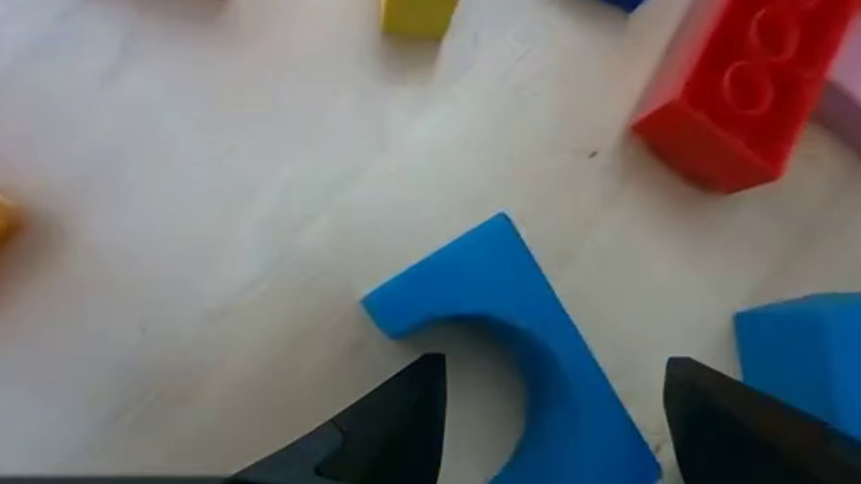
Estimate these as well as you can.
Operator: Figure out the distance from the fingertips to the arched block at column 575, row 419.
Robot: approximately 1.0 centimetres
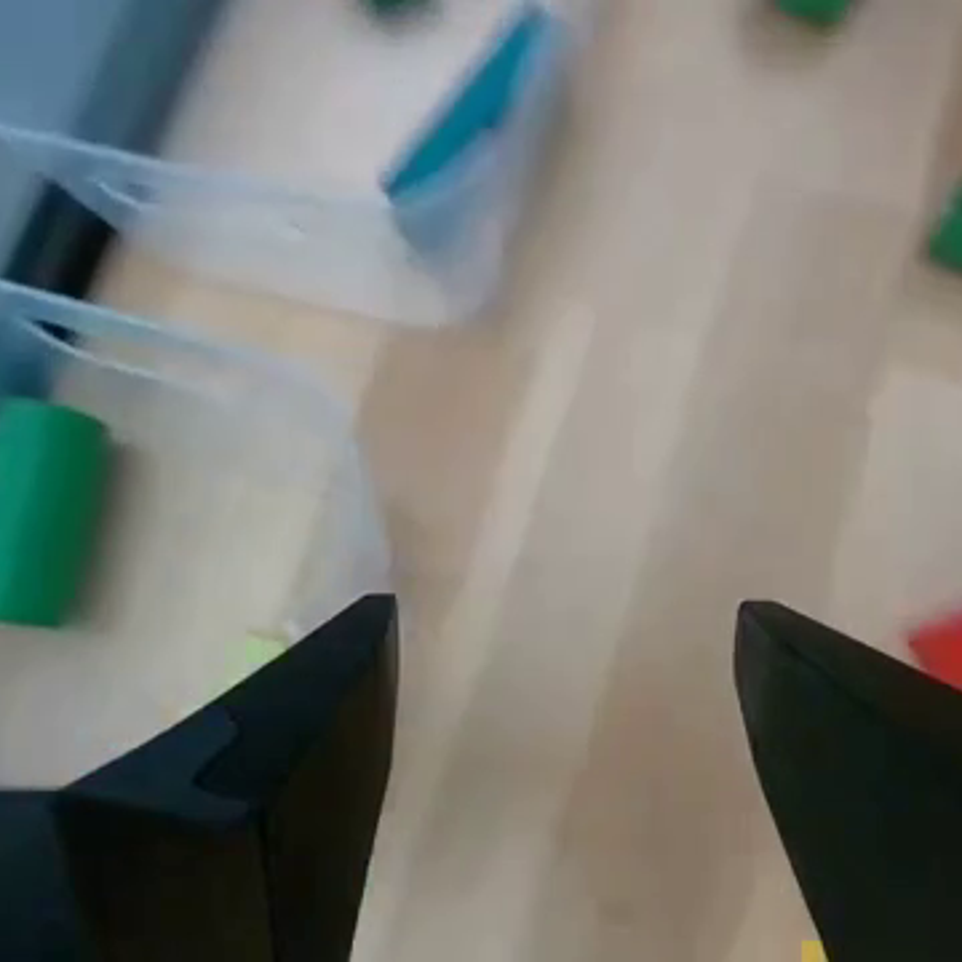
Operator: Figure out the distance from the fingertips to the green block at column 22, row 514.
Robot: approximately 18.3 centimetres
